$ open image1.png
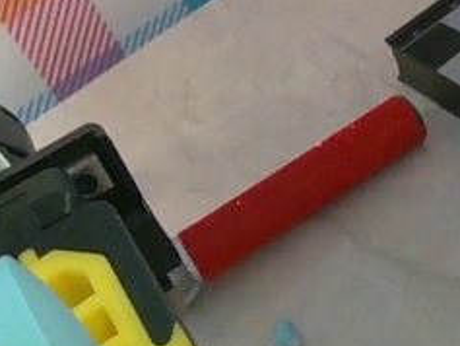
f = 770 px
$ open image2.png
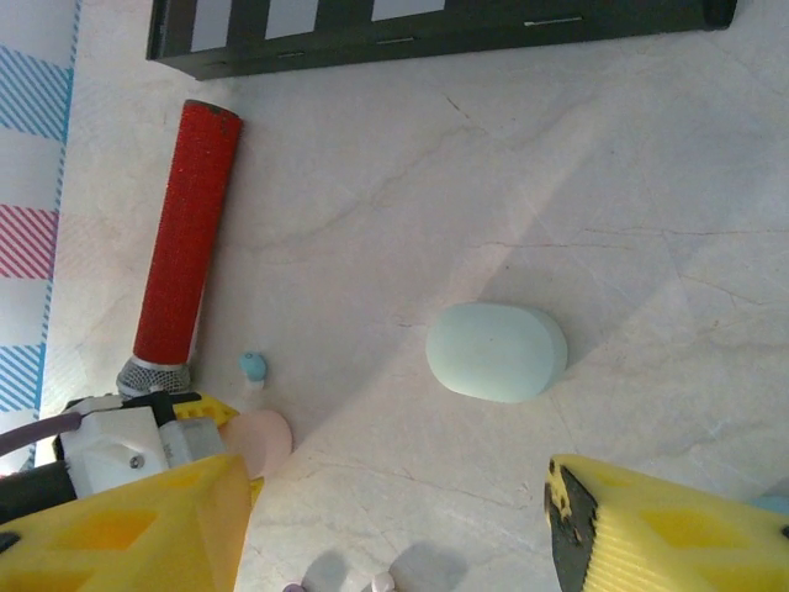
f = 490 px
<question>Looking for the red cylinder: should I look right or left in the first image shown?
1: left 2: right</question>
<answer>2</answer>
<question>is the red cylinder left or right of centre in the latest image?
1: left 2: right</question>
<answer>1</answer>
